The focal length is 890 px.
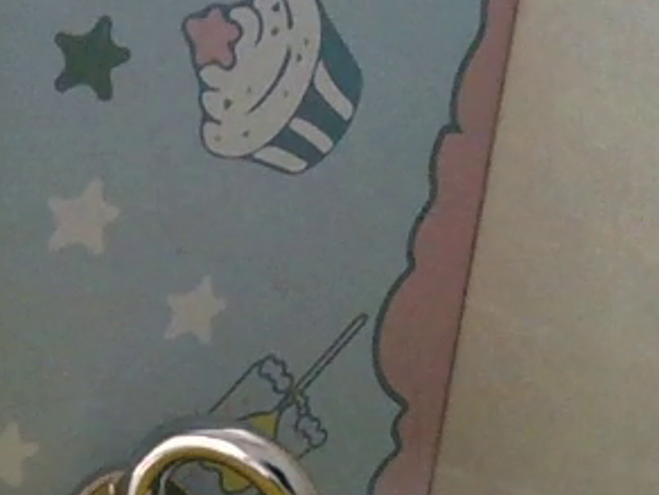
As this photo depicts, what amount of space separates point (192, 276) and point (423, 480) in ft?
0.16

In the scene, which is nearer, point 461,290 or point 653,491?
point 653,491

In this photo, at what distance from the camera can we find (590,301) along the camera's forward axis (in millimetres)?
94

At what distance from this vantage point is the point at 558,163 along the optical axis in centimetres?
9.7

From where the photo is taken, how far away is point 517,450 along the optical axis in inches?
4.05

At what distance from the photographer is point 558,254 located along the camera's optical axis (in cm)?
9.8

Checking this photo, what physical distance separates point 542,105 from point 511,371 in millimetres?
29

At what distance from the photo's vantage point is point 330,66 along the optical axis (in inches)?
3.45

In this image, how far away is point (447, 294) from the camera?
10.7cm

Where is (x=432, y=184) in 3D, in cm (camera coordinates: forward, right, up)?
(10.0, 1.1, 0.7)

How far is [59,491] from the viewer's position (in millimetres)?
83

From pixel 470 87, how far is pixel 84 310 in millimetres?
47

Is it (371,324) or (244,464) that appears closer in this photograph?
(244,464)

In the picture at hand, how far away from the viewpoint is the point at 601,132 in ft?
0.30

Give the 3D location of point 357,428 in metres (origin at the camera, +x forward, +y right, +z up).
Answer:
(0.105, 0.003, -0.022)

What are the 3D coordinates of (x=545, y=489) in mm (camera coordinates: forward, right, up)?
(100, 24, -27)

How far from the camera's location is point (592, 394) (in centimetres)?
9.4

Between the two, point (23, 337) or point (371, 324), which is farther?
point (371, 324)

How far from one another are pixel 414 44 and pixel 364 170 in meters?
0.01

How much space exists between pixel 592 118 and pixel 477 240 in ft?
0.07
